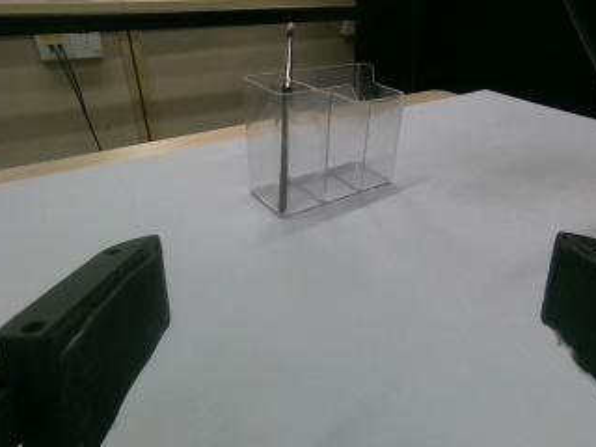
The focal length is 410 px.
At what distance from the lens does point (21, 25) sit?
2.880 ft

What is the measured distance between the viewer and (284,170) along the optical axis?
30.7 cm

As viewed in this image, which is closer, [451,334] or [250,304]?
[451,334]

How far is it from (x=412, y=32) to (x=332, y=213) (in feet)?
4.532

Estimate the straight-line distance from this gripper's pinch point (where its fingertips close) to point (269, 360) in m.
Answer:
0.123

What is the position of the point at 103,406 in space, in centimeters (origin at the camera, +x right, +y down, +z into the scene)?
(-3.2, 3.0, 6.7)

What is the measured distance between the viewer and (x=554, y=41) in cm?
101.6

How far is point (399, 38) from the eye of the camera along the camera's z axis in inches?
57.07

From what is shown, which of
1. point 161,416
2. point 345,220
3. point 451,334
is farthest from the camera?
point 345,220

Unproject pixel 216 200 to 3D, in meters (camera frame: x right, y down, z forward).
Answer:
(-0.070, -0.020, 0.355)

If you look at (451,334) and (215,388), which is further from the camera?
(451,334)

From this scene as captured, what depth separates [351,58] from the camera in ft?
6.142

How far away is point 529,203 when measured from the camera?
35.8 cm

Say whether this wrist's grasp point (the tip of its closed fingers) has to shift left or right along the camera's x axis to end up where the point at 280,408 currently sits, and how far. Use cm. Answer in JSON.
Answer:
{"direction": "left", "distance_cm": 2.3}

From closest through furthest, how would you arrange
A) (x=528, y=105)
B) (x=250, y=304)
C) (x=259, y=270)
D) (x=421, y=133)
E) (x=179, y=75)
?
(x=250, y=304) → (x=259, y=270) → (x=421, y=133) → (x=528, y=105) → (x=179, y=75)

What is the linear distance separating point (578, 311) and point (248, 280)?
0.210 meters

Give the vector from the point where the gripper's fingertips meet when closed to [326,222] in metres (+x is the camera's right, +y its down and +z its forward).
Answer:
(0.009, -0.008, 0.214)

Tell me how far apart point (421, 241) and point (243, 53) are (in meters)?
1.459

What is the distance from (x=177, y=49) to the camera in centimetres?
142.8

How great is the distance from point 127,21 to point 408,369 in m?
1.046

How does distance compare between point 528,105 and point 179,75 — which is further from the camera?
point 179,75

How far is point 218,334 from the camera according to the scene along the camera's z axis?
0.228 metres

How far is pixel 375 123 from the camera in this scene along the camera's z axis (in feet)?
1.100

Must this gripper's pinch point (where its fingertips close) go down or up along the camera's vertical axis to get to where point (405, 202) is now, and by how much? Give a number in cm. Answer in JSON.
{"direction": "up", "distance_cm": 2.7}

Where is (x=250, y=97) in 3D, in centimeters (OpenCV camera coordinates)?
(-3.6, -9.6, 31.0)

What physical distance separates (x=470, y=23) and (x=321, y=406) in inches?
54.33

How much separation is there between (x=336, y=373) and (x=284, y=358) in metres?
0.029
